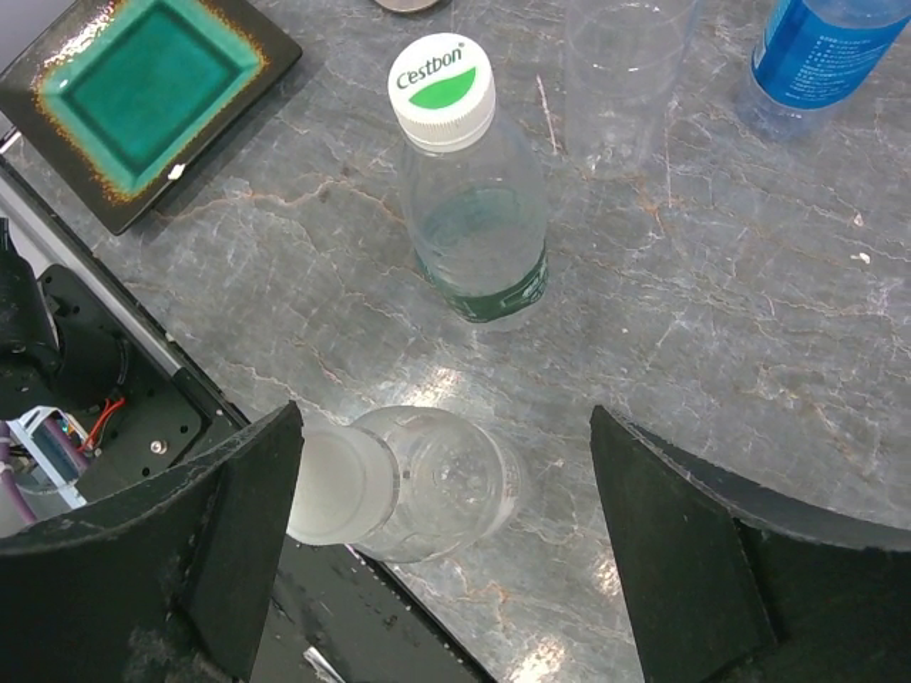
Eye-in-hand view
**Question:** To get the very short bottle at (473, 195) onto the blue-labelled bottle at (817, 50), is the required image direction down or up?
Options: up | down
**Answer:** up

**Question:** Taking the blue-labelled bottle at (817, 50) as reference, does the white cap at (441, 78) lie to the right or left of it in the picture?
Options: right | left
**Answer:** left

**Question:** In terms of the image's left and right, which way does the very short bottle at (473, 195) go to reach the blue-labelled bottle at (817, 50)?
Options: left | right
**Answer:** right

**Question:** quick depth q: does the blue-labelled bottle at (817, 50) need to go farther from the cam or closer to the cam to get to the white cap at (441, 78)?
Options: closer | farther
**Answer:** closer

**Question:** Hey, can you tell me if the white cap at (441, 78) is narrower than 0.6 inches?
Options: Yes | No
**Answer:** No

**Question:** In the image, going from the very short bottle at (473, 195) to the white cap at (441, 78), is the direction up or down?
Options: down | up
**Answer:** up

